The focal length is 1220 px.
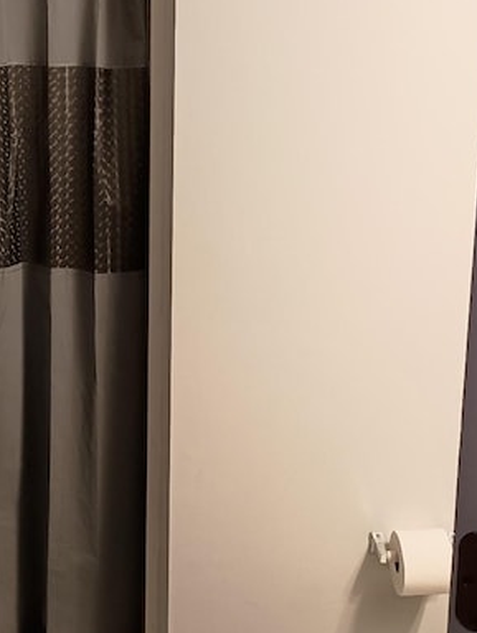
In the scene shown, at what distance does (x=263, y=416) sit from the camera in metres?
2.53

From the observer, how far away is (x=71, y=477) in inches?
104

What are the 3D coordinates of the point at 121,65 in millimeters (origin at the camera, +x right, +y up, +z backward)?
(-240, 514, -2501)

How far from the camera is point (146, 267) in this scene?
8.54ft

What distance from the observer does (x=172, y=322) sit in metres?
2.46

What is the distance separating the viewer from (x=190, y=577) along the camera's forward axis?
2.57m

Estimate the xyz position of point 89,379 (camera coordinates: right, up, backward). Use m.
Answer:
(-0.32, -0.14, -2.62)

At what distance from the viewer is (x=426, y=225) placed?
8.19 feet

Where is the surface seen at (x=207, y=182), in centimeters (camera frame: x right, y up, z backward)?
(-6, 26, -242)

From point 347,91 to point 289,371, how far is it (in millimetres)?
572

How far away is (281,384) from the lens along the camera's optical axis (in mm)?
2523

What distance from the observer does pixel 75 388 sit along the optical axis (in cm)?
261

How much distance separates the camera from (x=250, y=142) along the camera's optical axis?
2.41 metres

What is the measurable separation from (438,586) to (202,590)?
1.60 feet

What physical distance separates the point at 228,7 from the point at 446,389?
89 centimetres

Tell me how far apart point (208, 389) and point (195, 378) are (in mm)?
37

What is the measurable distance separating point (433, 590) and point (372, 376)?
46cm

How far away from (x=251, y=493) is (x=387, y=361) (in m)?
0.39
